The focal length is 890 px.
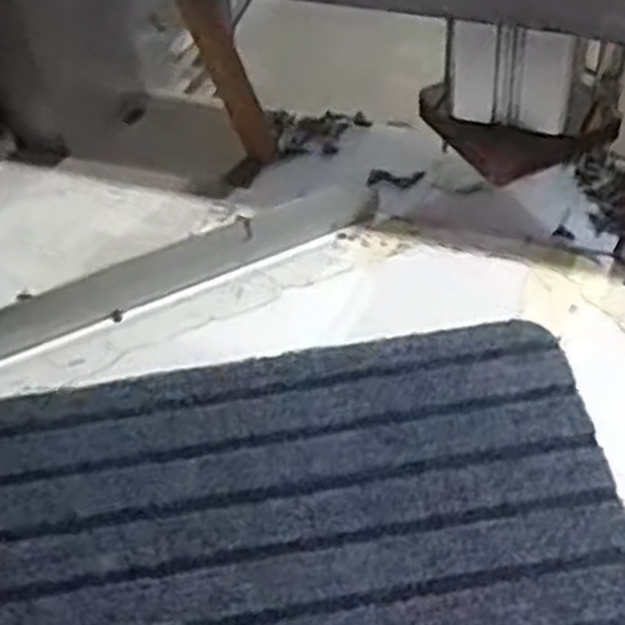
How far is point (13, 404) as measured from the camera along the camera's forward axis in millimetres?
547

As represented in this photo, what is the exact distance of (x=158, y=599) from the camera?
0.447 meters

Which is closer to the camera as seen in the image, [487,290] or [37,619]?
[37,619]

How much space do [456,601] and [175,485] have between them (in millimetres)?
166

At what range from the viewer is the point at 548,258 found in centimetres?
60.1

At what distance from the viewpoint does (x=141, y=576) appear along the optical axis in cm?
45.7

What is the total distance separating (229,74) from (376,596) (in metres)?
0.397

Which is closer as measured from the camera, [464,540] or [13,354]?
[464,540]

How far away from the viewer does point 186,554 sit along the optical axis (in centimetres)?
46.4

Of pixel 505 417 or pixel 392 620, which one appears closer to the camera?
pixel 392 620

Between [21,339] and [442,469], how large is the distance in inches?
11.00

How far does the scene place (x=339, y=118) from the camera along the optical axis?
28.56 inches

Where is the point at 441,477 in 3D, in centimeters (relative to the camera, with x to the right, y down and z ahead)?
(7.0, 9.0, 47.8)

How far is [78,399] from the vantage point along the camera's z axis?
1.802 feet

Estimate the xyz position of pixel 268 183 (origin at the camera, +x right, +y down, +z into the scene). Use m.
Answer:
(-0.033, -0.098, 0.685)

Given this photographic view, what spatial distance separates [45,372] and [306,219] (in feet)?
0.653

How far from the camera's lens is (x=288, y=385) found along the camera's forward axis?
21.20 inches

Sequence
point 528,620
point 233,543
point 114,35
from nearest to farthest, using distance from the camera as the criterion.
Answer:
point 528,620, point 233,543, point 114,35

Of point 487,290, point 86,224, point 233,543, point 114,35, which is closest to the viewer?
point 233,543

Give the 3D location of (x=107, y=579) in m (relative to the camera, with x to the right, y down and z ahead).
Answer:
(-0.104, 0.136, 0.459)

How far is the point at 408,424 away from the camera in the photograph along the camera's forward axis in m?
0.502

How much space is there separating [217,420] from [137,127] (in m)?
0.357

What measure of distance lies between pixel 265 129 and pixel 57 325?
0.780ft
